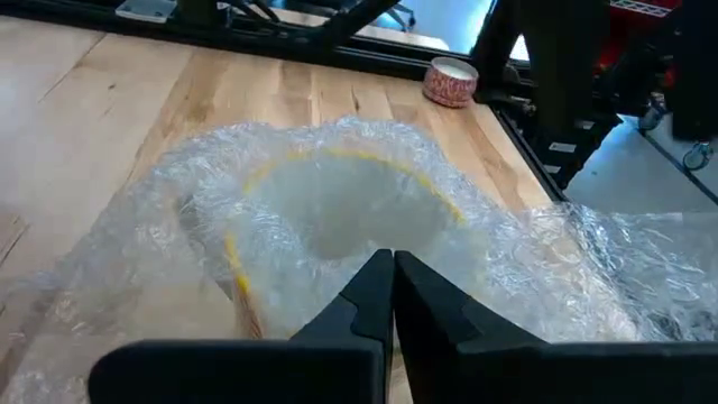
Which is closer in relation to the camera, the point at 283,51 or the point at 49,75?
the point at 49,75

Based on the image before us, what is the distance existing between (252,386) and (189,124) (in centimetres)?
35.5

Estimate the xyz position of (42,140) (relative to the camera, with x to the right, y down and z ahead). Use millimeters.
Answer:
(-247, -49, 277)

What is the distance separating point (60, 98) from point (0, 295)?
8.32 inches

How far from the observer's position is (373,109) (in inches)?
17.21

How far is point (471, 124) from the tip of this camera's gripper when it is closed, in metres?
0.39

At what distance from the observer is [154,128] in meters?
0.32

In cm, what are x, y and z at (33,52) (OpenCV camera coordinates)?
(-33.6, -15.6, 36.8)

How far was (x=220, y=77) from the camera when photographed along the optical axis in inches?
16.34

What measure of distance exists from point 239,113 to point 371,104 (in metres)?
0.16

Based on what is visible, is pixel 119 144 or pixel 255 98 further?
pixel 255 98

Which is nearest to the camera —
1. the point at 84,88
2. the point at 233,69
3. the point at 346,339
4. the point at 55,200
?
the point at 346,339

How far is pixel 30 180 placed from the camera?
9.77 inches

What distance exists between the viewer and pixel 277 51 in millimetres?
481

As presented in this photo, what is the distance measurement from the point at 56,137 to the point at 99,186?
7.1cm

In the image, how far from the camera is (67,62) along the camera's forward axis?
0.37 m

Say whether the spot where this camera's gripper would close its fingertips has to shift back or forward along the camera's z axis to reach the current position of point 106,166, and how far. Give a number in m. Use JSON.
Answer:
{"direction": "forward", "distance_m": 0.164}

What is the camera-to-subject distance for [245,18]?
509 millimetres

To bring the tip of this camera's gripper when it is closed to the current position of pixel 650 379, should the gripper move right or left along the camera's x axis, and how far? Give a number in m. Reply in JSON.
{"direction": "right", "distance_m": 0.018}

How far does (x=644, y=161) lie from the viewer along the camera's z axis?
2.06 meters

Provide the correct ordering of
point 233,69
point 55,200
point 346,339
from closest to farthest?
1. point 346,339
2. point 55,200
3. point 233,69

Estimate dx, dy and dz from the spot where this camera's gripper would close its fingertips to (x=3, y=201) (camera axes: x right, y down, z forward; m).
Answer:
(-0.239, -0.021, 0.120)

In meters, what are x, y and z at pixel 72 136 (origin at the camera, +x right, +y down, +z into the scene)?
(-0.233, -0.055, 0.289)

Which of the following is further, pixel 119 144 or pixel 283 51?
pixel 283 51

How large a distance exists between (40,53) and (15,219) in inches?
9.83

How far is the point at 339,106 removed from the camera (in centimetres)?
42.8

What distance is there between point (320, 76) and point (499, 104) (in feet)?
0.82
